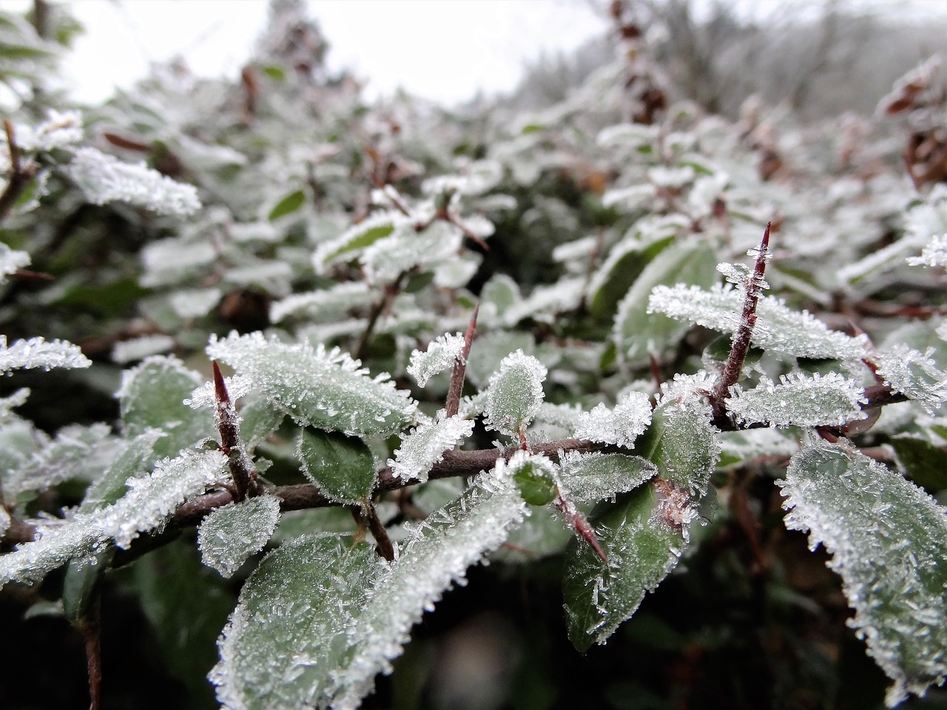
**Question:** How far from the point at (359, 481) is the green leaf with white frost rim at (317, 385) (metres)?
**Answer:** Around 0.01 m.

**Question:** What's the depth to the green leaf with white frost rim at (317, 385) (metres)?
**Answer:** Around 0.07 m.

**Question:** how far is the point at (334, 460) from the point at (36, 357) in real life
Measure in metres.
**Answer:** Around 0.04 m.

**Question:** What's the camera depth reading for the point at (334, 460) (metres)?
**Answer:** Around 0.07 m.

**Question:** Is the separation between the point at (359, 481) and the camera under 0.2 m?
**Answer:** Yes.

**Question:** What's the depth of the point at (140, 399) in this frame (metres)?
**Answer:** Around 0.09 m.

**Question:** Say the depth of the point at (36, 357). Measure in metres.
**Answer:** Around 0.07 m.

